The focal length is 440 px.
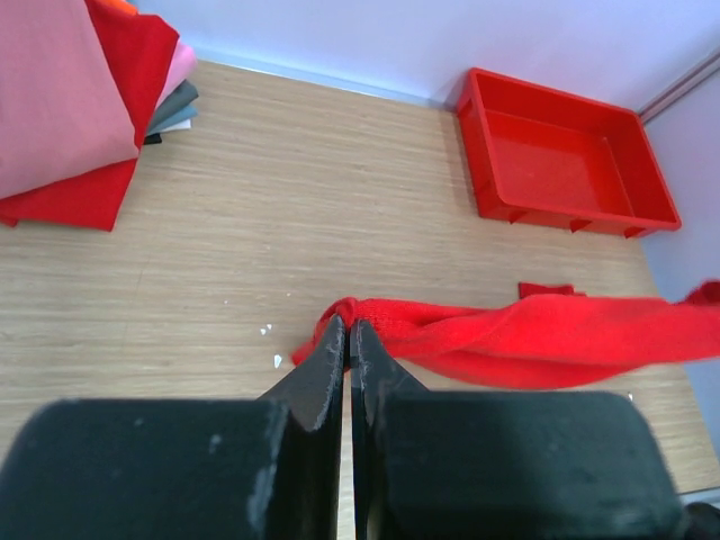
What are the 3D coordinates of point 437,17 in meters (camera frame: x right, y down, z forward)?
(0.121, -0.406, 0.697)

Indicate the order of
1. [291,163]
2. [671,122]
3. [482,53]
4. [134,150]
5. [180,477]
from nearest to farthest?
[180,477]
[134,150]
[291,163]
[482,53]
[671,122]

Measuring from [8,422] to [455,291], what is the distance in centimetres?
56.9

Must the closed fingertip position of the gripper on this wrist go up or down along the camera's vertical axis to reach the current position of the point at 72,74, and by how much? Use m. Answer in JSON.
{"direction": "up", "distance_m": 0.213}

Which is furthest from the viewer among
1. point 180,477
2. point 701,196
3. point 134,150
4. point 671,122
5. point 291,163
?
point 671,122

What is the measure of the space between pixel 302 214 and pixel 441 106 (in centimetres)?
39.4

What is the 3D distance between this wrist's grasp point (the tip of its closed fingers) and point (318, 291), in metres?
0.459

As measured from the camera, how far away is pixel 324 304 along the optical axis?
601mm

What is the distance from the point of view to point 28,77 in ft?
1.374

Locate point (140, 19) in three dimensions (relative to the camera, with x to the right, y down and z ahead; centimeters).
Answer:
(-24.2, -27.6, 47.7)

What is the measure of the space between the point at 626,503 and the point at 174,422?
1.27 inches

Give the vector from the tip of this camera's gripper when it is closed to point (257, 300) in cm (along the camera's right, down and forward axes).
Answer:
(-13.1, 1.8, 42.1)

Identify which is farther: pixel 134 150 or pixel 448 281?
pixel 448 281

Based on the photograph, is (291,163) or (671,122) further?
(671,122)

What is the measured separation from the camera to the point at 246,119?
0.673 metres

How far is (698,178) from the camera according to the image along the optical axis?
847 mm

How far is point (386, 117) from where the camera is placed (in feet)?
2.563

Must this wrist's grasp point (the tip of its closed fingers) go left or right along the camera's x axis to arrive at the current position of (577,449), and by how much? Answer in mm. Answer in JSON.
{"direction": "right", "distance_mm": 19}

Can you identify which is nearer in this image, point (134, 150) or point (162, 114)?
point (134, 150)

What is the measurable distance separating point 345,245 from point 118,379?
1.100 feet

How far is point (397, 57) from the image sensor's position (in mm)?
762

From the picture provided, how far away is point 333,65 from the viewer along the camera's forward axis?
0.764 metres

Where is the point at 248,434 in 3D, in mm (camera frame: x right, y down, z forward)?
(-8, 12, 32)

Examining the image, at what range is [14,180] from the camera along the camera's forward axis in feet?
1.433

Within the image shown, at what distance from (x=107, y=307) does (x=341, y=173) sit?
1.243ft

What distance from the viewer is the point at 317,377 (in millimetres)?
93

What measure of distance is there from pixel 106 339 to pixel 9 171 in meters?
0.194
